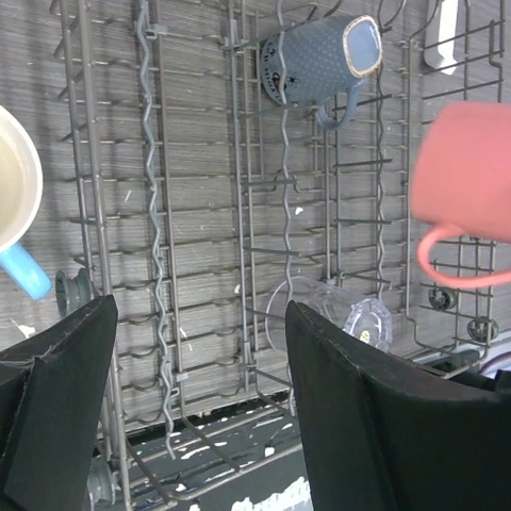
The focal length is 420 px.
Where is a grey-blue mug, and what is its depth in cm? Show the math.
Position in the image: (331, 52)
Opposite edges: (287, 74), (374, 70)
Span in pixels = sqrt((374 - 287)^2 + (74 - 70)^2) = 87 px
Physical span ≈ 6.9 cm
Depth = focal length * physical span / span in pixels = 420 * 6.9 / 87 = 33.3 cm
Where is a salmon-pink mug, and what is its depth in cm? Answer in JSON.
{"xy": [478, 185], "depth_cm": 23.0}
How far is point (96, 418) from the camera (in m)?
0.122
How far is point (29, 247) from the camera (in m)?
0.301
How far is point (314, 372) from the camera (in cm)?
10.9
